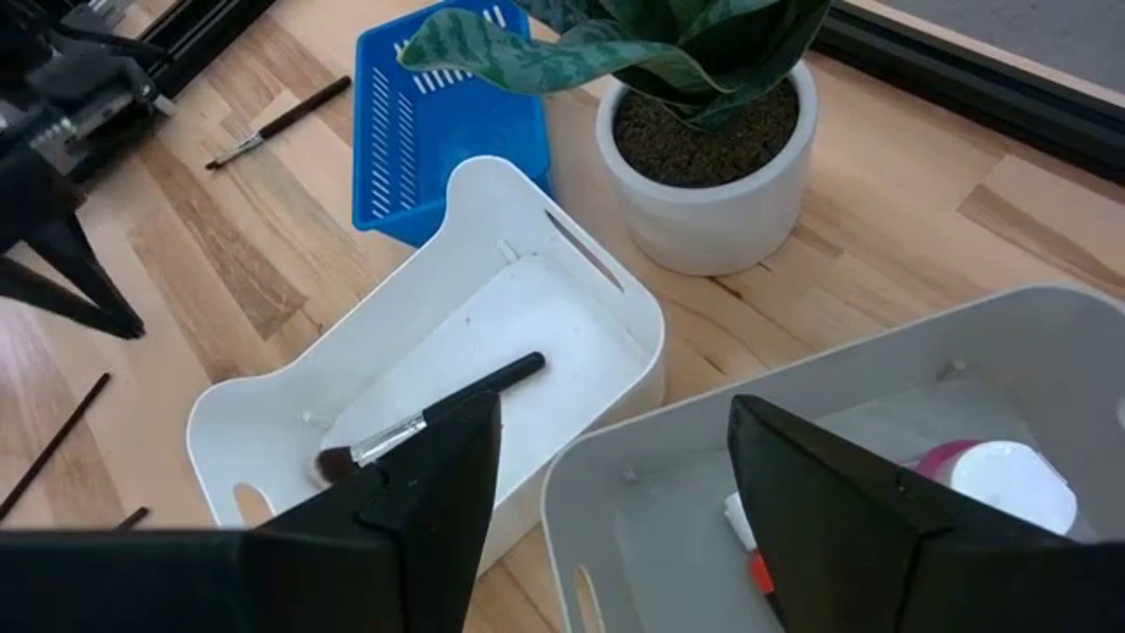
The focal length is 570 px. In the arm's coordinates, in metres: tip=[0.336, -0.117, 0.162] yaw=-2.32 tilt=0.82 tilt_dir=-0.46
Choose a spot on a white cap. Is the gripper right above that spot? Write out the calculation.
White cap: pixel (985, 484)
Where the gripper would land: (696, 508)
Error right in the image ~ 0.083 m
Error up in the image ~ -0.007 m (measured parallel to the ground, though from here the point appears above the landing spot)
Image right, in the arm's axes = (cos(yaw), sin(yaw)) = (cos(-2.32), sin(-2.32)) = (-0.681, -0.732)
Image up, in the arm's axes = (-sin(yaw), cos(yaw)) = (0.732, -0.681)
Move = error right * image right + error up * image up = 0.083 * (-0.681, -0.732) + (-0.007) * (0.732, -0.681) = (-0.062, -0.056) m
Target = tip + move = (0.336, -0.117) + (-0.062, -0.056) = (0.274, -0.173) m
Length of the move = sqrt((-0.062)**2 + (-0.056)**2) = 0.084 m
Lined up (within 0.02 m)? 0.084 >= 0.02, so no
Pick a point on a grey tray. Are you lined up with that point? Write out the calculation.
Grey tray: pixel (705, 475)
Where the gripper would land: (696, 508)
Error right in the image ~ 0.005 m
Error up in the image ~ 0.013 m
Image right, in the arm's axes = (cos(yaw), sin(yaw)) = (cos(-2.32), sin(-2.32)) = (-0.681, -0.732)
Image up, in the arm's axes = (-sin(yaw), cos(yaw)) = (0.732, -0.681)
Move = error right * image right + error up * image up = 0.005 * (-0.681, -0.732) + 0.013 * (0.732, -0.681) = (0.006, -0.013) m
Target = tip + move = (0.336, -0.117) + (0.006, -0.013) = (0.342, -0.130) m
Length of the move = sqrt(0.006**2 + (-0.013)**2) = 0.014 m
Lined up (within 0.02 m)? 0.014 < 0.02, so yes
